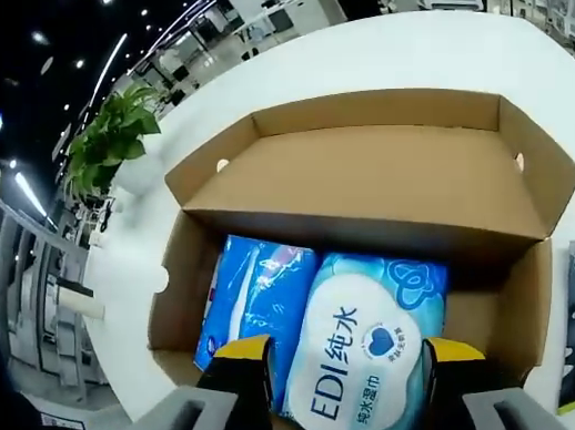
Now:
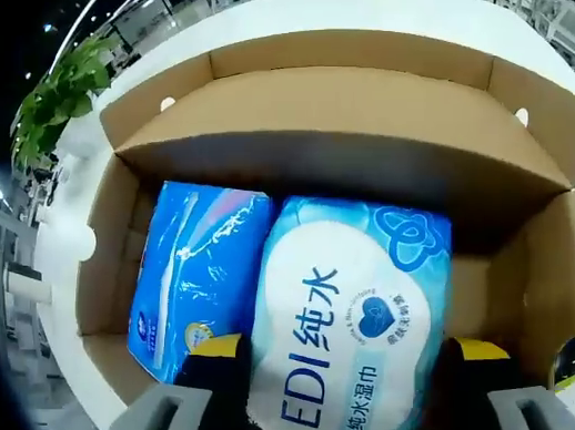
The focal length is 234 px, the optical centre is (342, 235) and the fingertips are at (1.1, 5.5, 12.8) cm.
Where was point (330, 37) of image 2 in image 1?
[356, 99]
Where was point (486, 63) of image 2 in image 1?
[493, 104]
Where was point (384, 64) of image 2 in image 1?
[405, 121]
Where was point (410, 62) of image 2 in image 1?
[426, 116]
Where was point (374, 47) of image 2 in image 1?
[395, 105]
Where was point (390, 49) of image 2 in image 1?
[409, 105]
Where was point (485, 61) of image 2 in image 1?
[492, 102]
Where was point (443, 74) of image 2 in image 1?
[455, 123]
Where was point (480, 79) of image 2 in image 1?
[489, 121]
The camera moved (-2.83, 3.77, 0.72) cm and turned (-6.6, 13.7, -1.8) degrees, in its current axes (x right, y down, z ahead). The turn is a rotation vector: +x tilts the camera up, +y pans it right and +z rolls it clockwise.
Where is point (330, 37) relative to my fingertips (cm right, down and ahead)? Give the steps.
Match in image 1: (356, 99)
Lens distortion: too large to triangulate
Estimated depth ≈ 17.3 cm
Right of the camera ≈ -1.3 cm
Down from the camera ≈ -20.2 cm
From the fingertips = (right, down, depth) − fingertips = (-1.3, -20.2, 17.3) − (1.1, 5.5, 12.8) = (-2.4, -25.7, 4.5) cm
Between the fingers? no
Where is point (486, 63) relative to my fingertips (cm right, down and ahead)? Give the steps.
Match in image 1: (493, 104)
Lens distortion: too large to triangulate
Estimated depth ≈ 14.9 cm
Right of the camera ≈ 14.2 cm
Down from the camera ≈ -17.0 cm
From the fingertips = (right, down, depth) − fingertips = (14.2, -17.0, 14.9) − (1.1, 5.5, 12.8) = (13.1, -22.5, 2.1) cm
Between the fingers? no
